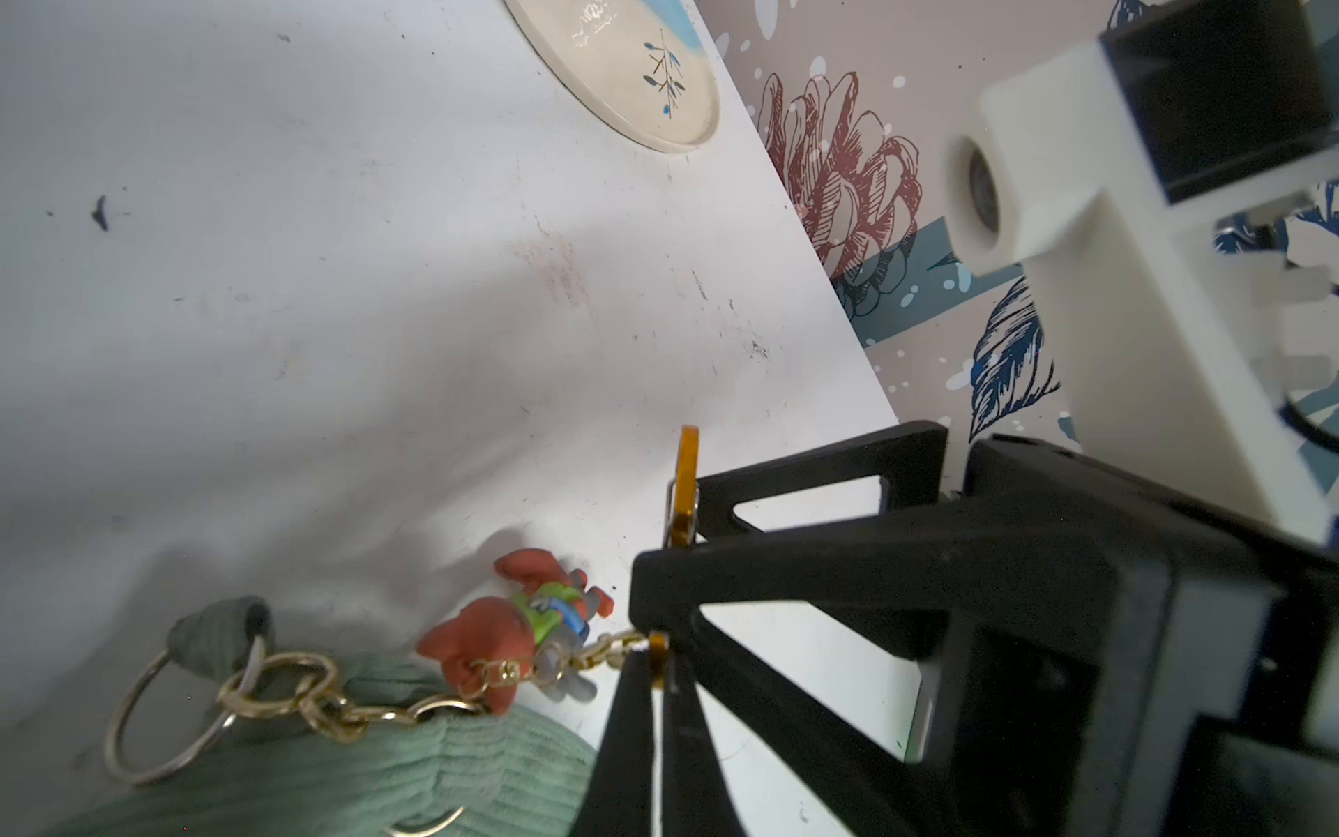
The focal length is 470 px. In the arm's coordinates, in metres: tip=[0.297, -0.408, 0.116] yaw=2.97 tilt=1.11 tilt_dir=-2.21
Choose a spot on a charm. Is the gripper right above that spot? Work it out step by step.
Charm: pixel (513, 640)
Going straight down, the gripper lands at: (526, 671)
Error right in the image ≈ -0.005 m
Error up in the image ≈ 0.007 m
Image right, in the arm's axes = (cos(yaw), sin(yaw)) = (cos(2.97), sin(2.97)) = (-0.985, 0.171)
Image up, in the arm's axes = (-sin(yaw), cos(yaw)) = (-0.171, -0.985)
Move = error right × image right + error up × image up = -0.005 × (-0.985, 0.171) + 0.007 × (-0.171, -0.985) = (0.004, -0.008) m
Goal = tip + move = (0.297, -0.408) + (0.004, -0.008) = (0.301, -0.416) m
Distance to move = √(0.004² + (-0.008)²) = 0.009 m
Lined up (within 0.02 m)? 0.009 < 0.02, so yes
